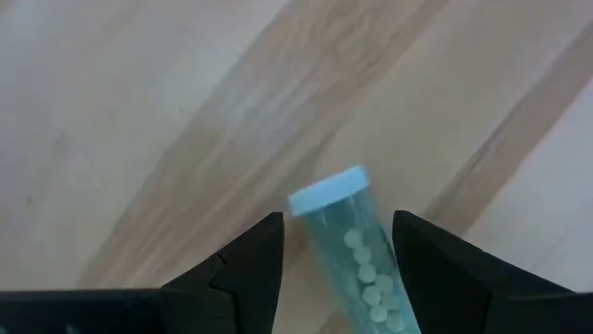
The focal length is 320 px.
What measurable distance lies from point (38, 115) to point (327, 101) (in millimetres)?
113

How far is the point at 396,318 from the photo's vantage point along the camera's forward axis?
116mm

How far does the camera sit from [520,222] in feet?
0.380

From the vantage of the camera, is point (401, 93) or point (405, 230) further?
point (401, 93)

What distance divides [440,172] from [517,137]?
0.105 feet

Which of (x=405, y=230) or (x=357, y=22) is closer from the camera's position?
(x=405, y=230)

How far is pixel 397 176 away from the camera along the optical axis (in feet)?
0.392

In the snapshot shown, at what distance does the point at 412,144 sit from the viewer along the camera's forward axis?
12.0 centimetres

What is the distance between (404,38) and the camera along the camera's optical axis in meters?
0.123

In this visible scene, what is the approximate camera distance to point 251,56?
126mm

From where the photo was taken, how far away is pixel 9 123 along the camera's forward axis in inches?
5.11

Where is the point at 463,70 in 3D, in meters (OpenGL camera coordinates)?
(0.064, 0.037, -0.121)

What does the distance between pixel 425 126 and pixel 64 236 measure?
5.64 inches

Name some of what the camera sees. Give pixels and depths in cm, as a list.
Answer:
- pale green bottle (360,257): 11.7 cm

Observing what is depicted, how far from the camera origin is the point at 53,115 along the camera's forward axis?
0.129m

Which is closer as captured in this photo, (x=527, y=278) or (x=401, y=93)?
(x=527, y=278)

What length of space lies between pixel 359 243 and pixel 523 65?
0.302ft

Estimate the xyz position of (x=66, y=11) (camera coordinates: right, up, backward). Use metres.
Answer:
(-0.092, 0.062, -0.132)
